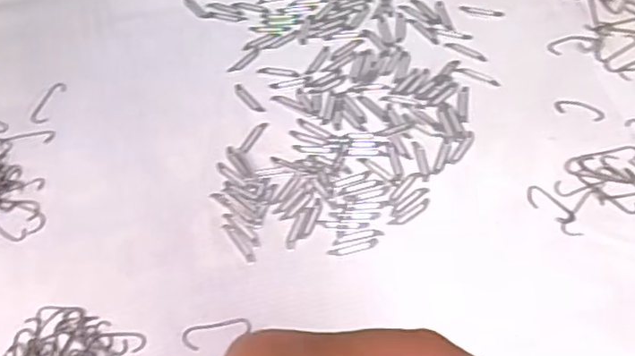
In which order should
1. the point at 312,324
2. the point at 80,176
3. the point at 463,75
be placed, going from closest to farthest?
the point at 312,324, the point at 80,176, the point at 463,75

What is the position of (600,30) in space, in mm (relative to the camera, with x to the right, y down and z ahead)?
(222, -117, 486)

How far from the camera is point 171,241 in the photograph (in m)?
0.395

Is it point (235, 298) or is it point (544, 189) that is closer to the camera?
point (235, 298)

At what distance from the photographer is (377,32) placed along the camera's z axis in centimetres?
48.5

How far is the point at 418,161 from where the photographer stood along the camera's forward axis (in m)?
0.428

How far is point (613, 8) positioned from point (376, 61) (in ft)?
0.658

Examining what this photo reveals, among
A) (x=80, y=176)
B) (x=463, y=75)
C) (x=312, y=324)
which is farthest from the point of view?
(x=463, y=75)

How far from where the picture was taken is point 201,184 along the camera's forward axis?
0.415 meters

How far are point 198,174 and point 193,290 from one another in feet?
0.278

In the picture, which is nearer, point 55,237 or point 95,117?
point 55,237

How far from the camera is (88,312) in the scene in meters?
0.370

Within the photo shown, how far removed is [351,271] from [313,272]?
2.4cm

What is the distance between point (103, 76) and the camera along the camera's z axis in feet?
1.504

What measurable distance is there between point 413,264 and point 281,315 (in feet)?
0.299

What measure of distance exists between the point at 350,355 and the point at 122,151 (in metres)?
0.325

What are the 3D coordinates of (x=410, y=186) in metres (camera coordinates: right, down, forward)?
(0.064, 0.006, 0.419)

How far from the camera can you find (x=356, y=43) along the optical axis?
479 millimetres

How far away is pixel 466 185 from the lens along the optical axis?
42.0 cm

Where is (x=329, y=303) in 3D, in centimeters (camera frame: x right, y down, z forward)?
(0.7, 8.0, 38.0)

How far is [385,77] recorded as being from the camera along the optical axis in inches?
18.23

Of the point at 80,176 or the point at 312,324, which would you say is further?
the point at 80,176

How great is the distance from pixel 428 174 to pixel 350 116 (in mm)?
72
